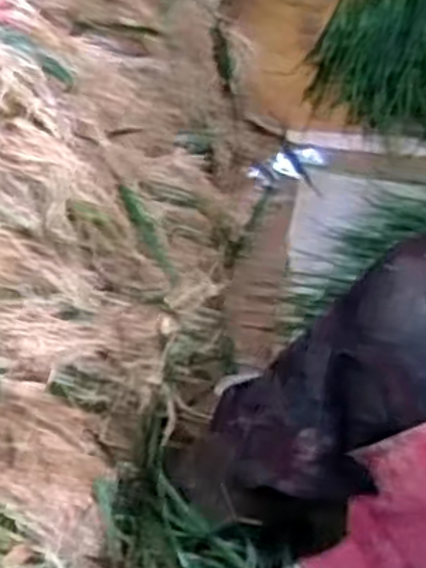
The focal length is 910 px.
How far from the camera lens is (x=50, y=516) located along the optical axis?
737 millimetres

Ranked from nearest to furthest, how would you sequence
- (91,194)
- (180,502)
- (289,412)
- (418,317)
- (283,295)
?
1. (418,317)
2. (289,412)
3. (91,194)
4. (180,502)
5. (283,295)

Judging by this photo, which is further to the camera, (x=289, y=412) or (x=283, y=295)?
(x=283, y=295)

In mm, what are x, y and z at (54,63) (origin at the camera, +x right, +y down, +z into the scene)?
(-132, -184, 755)

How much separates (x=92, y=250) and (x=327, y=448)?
0.842 feet

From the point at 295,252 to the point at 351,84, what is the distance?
17.95 inches

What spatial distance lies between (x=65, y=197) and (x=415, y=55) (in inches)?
40.95

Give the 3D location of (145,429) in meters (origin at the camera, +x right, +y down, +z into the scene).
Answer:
(-0.061, 0.132, 0.843)

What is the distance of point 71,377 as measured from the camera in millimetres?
757

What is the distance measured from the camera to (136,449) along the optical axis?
32.96 inches

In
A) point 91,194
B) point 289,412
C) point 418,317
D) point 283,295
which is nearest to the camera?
point 418,317

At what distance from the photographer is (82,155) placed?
2.467ft

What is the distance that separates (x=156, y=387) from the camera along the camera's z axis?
79.2cm

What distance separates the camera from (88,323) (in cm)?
75.7

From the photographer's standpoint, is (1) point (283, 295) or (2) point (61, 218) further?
(1) point (283, 295)

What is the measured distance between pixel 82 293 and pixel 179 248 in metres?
0.165

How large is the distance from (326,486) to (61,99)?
0.371 meters

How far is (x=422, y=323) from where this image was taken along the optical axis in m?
0.556

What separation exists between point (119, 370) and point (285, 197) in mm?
637

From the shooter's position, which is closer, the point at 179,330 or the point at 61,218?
the point at 61,218

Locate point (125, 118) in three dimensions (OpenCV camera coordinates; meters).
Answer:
(-0.082, -0.155, 0.849)

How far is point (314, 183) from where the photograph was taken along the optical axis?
1.400 metres

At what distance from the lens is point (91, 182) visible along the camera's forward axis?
2.473ft
